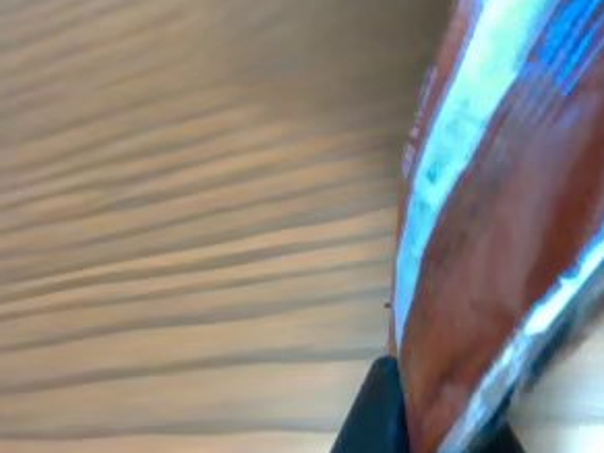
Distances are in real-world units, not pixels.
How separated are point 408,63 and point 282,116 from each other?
3.5 cm

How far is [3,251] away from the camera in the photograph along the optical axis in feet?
0.684

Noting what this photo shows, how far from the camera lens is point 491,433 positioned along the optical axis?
0.224ft

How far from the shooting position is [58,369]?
204 millimetres

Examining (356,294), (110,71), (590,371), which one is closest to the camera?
(590,371)

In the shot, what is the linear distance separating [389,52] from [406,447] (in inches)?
4.39

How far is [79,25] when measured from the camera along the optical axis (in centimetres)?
19.3

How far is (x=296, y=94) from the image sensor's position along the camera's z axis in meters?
0.170

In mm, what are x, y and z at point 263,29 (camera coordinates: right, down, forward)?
(-9, -50, 171)

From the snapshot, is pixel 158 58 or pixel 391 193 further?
pixel 158 58

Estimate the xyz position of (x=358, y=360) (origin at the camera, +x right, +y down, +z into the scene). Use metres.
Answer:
(0.015, 0.033, 0.169)

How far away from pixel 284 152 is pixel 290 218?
0.055 ft

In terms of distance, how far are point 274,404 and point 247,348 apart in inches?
0.62

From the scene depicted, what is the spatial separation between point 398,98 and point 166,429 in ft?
0.354

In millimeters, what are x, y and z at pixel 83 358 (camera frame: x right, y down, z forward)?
(-59, 36, 201)

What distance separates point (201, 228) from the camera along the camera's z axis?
0.601ft

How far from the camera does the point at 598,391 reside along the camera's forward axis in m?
0.148

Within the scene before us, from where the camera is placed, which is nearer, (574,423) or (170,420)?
(574,423)

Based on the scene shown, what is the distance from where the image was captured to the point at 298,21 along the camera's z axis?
0.550ft

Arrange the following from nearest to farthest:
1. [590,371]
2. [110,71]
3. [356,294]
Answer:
[590,371], [356,294], [110,71]

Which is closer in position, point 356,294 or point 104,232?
point 356,294

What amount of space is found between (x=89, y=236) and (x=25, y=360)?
42mm

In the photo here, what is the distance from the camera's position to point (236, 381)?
0.600 ft
